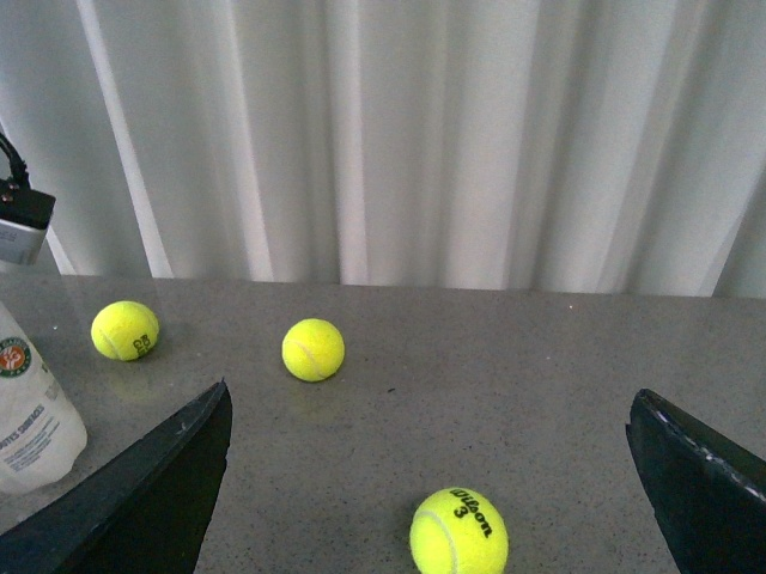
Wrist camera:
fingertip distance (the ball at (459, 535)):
9.7 inches
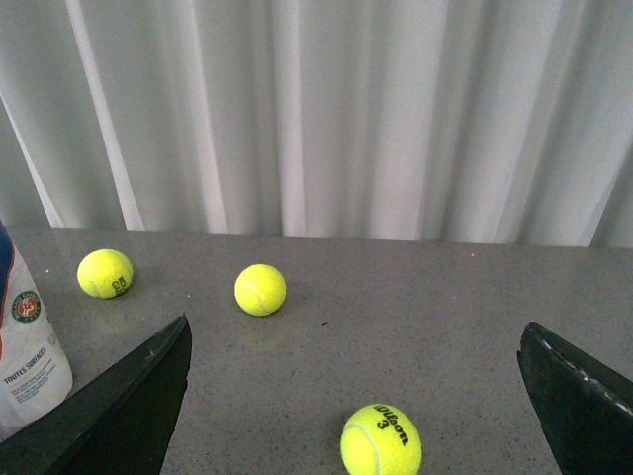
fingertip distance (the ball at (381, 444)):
9.7 inches
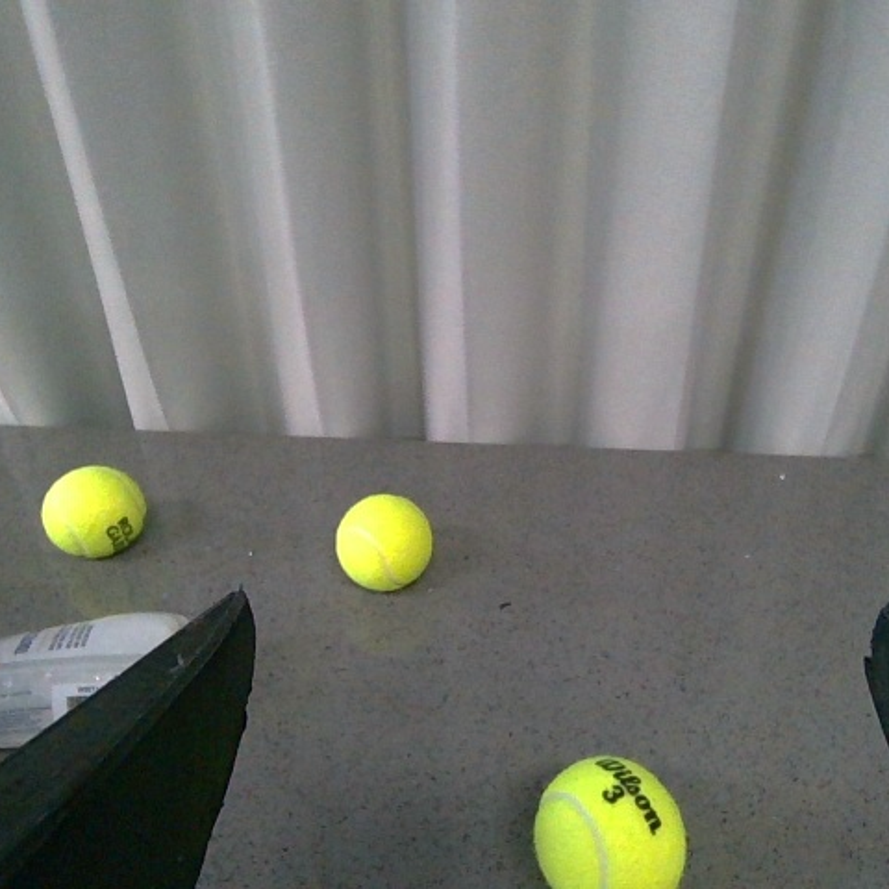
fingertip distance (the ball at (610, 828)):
9.7 inches
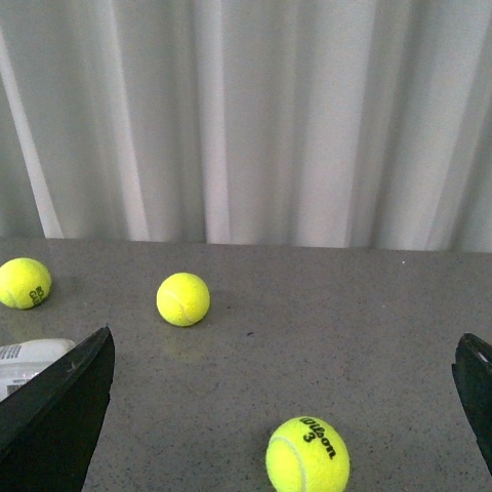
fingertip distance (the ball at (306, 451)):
9.8 inches
